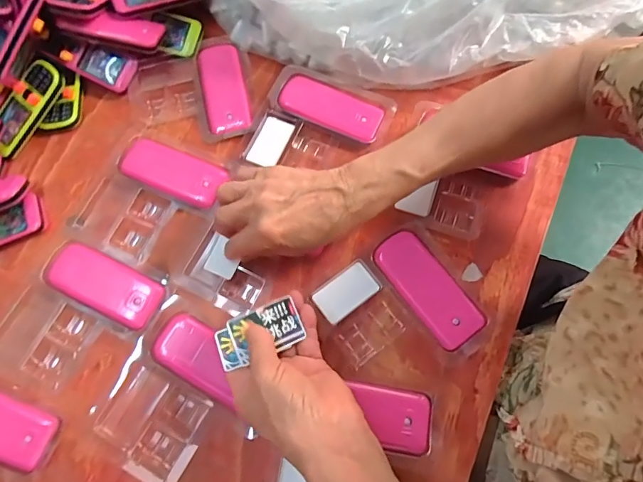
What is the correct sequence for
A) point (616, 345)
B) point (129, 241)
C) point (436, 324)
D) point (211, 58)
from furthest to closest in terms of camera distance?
point (211, 58)
point (129, 241)
point (436, 324)
point (616, 345)

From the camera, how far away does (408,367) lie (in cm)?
34.6

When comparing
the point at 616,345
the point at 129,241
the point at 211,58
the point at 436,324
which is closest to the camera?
the point at 616,345

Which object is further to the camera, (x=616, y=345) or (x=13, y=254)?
(x=13, y=254)

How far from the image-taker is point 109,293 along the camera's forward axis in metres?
0.366

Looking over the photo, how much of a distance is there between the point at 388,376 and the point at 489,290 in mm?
116

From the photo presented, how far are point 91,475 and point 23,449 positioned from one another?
58 millimetres

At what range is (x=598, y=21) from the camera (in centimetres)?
39.0

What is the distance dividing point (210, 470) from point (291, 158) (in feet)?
0.943

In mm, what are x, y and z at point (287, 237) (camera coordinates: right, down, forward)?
(-26, -3, 308)

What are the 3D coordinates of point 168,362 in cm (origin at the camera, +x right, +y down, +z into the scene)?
(-12.7, 10.1, 34.0)

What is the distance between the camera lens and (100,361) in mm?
360

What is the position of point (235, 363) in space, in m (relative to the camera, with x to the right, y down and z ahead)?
(-0.063, 0.090, 0.300)

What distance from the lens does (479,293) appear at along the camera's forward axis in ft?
1.175

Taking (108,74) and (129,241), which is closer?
(129,241)

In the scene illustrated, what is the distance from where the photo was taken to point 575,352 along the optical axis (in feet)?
0.878

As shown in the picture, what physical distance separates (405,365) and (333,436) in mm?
131

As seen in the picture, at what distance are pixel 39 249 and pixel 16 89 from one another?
173 mm

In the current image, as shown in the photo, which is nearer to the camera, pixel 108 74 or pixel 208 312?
pixel 208 312

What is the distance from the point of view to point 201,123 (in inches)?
16.80

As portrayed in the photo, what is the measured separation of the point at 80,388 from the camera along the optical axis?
14.12 inches

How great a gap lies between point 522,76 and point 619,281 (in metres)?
0.159

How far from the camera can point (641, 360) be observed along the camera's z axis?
233 millimetres
